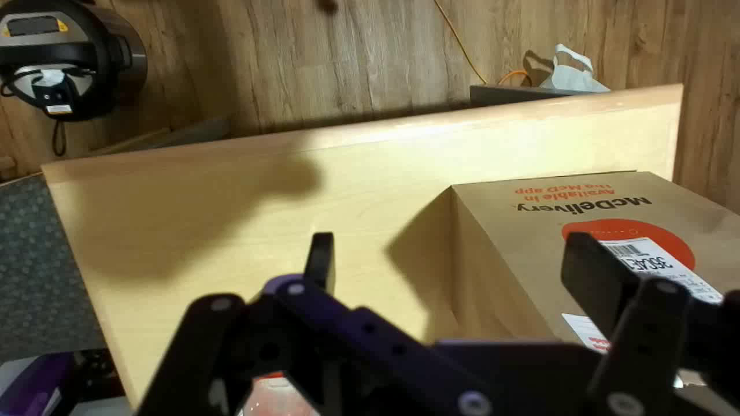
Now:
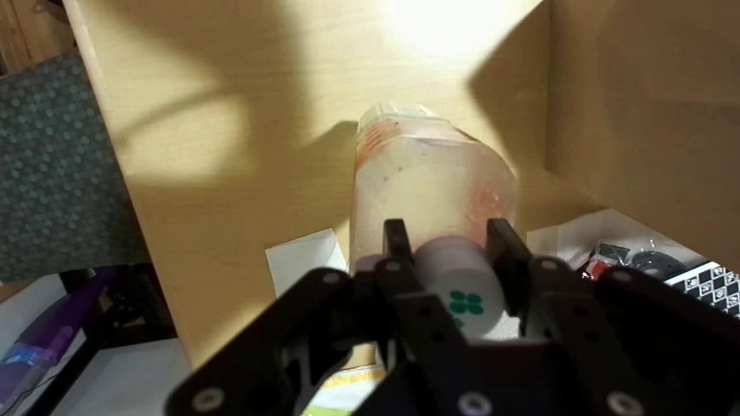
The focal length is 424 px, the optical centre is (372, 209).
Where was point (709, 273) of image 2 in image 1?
hidden
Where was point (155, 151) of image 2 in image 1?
[125, 302]
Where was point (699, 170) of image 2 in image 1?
hidden
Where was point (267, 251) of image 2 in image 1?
hidden
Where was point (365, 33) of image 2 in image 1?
[301, 215]
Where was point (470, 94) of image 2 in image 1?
[388, 257]
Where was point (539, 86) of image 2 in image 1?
[443, 251]
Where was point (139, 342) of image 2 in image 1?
[111, 396]
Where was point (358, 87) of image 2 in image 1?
[295, 254]
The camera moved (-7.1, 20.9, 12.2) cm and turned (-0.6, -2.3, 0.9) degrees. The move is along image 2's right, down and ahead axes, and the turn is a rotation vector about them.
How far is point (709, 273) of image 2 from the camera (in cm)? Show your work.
Same point in image 1: hidden, so can't triangulate
Depth by eye ≈ 58.7 cm
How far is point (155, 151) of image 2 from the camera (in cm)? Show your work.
Same point in image 1: (125, 302)
Lens distortion: small
Without the rotation = (125, 302) rotated by (0.6, 2.3, -0.9) degrees = (149, 299)
Shift in y = 299 − 151 = 148 px
Pixels from centre = 299 − 209 = 90 px
Depth = (focal length × move down − pixels from centre × move ahead) / shift = (424 × 20.9 − 90 × 12.2) / 148 = (8861.6 − 1098) / 148 = 7763.6 / 148 = 52.5 cm
